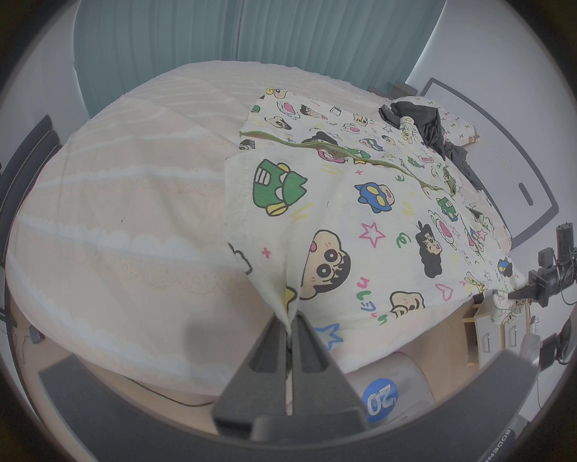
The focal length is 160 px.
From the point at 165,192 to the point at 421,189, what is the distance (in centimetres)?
32.7

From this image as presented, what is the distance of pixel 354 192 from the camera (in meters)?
0.147

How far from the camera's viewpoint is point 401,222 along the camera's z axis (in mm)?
145

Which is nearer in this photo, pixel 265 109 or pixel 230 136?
pixel 230 136

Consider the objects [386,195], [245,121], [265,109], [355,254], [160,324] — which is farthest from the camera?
[265,109]

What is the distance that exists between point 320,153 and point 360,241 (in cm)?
11.1

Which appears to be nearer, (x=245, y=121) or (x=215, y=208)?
(x=215, y=208)

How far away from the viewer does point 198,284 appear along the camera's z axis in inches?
3.52

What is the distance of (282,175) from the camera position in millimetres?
132

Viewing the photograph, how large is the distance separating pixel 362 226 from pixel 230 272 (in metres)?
0.111

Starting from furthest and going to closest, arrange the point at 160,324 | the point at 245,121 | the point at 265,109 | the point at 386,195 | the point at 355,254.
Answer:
the point at 265,109
the point at 245,121
the point at 386,195
the point at 355,254
the point at 160,324

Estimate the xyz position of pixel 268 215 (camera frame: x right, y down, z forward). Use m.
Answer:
(-0.014, -0.011, 0.113)

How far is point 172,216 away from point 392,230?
19.9cm

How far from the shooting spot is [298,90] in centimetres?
38.2

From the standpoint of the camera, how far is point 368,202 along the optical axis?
0.144 m

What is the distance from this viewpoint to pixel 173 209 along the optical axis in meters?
0.111

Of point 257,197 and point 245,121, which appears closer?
point 257,197

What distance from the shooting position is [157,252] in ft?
0.302

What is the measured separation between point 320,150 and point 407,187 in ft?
0.445

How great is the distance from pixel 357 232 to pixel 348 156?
11.9cm

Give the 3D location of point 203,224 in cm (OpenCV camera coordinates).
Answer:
(-6.4, -0.5, 11.1)

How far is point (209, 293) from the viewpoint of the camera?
89mm

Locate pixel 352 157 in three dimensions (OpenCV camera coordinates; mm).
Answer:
(86, -98, 186)
